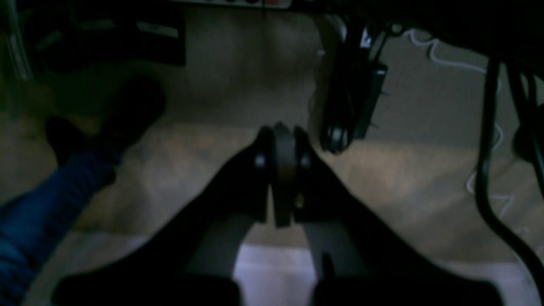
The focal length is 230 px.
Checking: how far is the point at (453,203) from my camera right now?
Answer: 52.7 cm
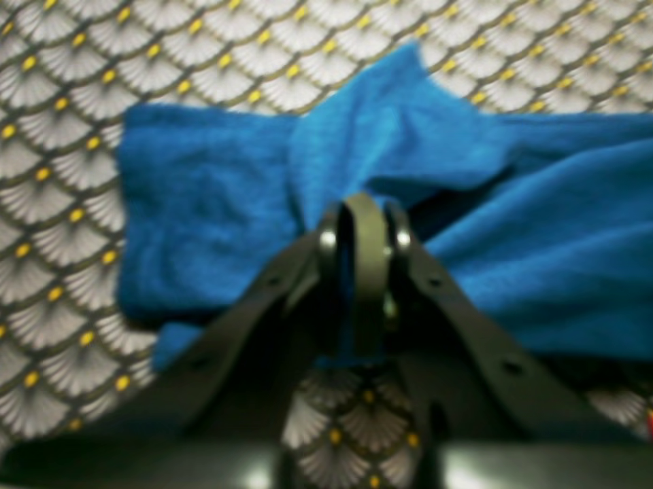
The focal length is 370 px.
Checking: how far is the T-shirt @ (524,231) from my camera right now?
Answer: 19.2 cm
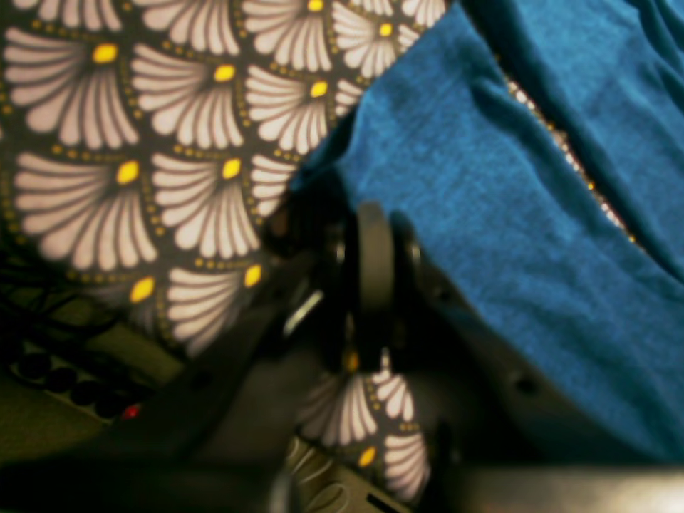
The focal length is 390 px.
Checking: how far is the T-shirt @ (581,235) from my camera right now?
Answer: 17.1 cm
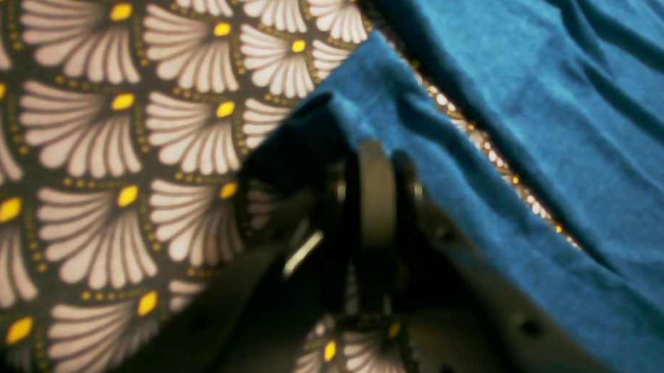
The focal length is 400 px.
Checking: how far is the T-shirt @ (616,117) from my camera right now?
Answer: 23.9 cm
